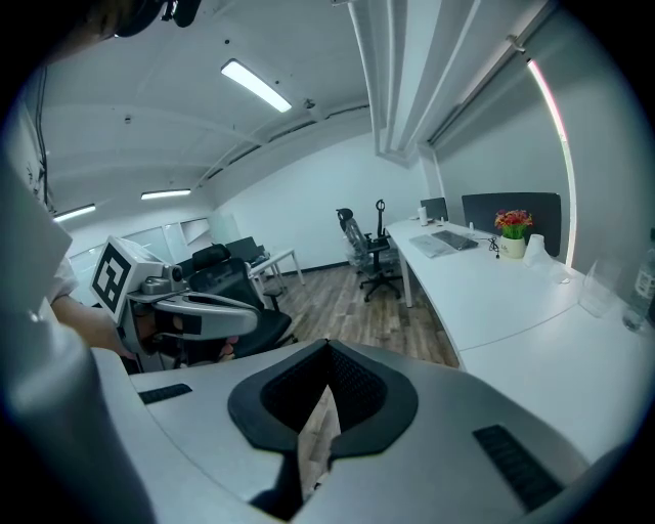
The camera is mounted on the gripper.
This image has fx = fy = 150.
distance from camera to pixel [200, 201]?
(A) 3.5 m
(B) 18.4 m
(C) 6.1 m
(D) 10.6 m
(A)
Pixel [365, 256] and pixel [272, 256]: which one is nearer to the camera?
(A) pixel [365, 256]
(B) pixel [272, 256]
(A)
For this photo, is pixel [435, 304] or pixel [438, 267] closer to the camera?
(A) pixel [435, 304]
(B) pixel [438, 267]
(A)
